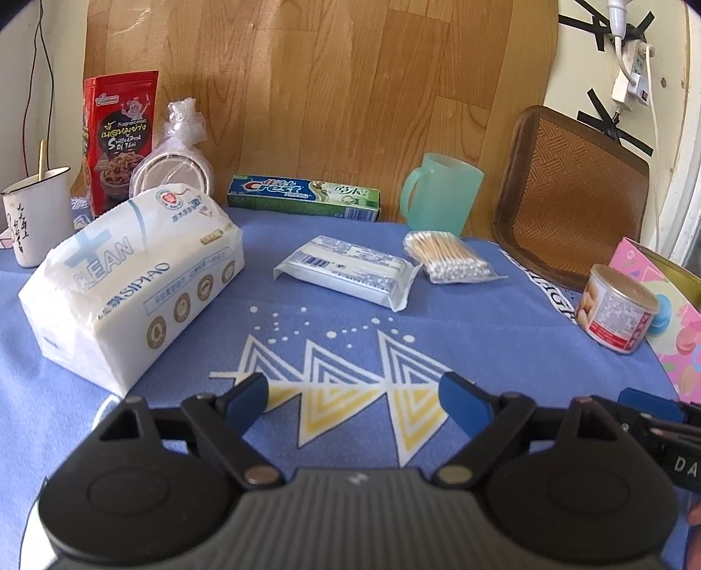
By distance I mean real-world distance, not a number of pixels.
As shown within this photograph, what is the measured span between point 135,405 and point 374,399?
115mm

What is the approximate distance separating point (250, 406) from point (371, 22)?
18.02 inches

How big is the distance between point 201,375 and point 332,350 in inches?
3.00

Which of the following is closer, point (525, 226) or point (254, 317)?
point (254, 317)

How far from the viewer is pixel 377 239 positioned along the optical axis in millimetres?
350

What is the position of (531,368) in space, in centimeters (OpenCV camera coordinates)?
(11.8, 4.6, 19.7)

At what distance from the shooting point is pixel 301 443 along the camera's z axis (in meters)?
0.132

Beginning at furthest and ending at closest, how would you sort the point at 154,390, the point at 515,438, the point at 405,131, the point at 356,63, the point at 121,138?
the point at 405,131 > the point at 356,63 > the point at 121,138 > the point at 154,390 > the point at 515,438

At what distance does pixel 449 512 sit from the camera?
0.156 ft

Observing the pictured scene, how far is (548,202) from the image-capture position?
428 mm

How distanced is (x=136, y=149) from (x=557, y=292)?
504mm

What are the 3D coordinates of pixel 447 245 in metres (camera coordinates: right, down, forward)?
(0.087, -0.054, 0.307)

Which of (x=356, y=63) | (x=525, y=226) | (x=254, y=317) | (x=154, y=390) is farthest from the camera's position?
(x=525, y=226)

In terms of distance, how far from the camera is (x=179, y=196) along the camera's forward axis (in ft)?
0.593

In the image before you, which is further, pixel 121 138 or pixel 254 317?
pixel 121 138

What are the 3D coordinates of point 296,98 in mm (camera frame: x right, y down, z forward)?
(-84, -274, 377)

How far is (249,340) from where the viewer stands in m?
0.182

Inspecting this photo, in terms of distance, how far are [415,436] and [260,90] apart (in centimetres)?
44.7

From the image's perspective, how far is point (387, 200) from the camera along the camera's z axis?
0.449 metres

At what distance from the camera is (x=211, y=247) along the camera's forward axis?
18.9cm

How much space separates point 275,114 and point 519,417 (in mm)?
452

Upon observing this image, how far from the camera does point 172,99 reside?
0.353 metres

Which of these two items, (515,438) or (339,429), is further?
(339,429)
